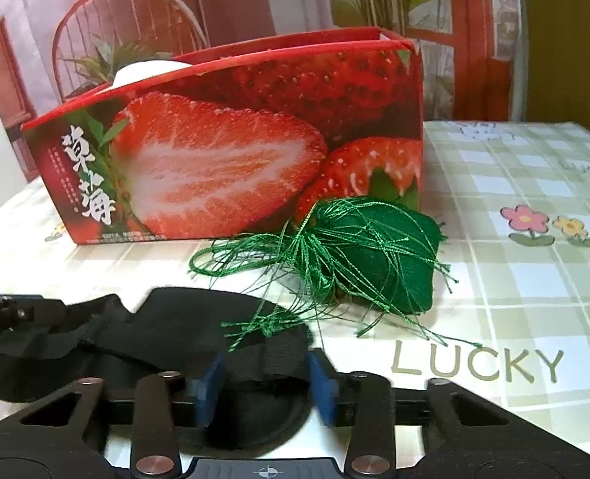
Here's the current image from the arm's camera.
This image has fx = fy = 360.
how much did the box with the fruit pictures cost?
i can't tell the price from a photo.
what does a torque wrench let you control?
how tightly a bolt is turned
The green tasselled pouch @ column 383, row 257 is it farther from camera than the surface at column 28, row 89? True or false?
false
Depth to the surface at column 536, row 254, please.
210 mm
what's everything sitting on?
a table with a checked, flowery cover
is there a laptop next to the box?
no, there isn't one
The open red box @ column 232, row 164: less than 430 mm from camera? True or false?
true
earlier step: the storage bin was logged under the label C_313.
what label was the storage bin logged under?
it was logged under C_313.
Range to the surface at column 307, row 306?
202 mm
